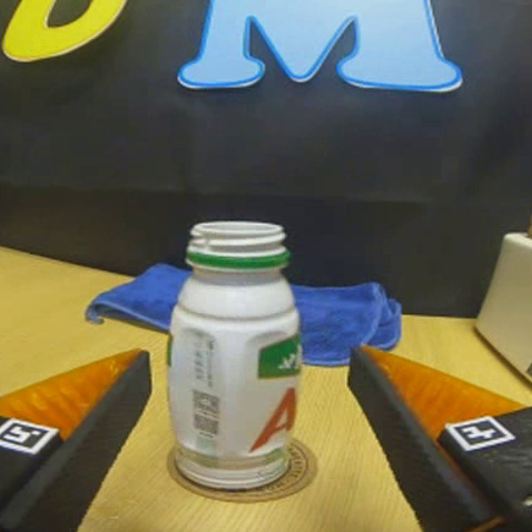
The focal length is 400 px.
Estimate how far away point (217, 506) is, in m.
0.166
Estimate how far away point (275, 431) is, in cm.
17.0
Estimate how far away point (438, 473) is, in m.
0.064
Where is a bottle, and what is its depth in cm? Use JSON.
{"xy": [234, 358], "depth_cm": 15.5}
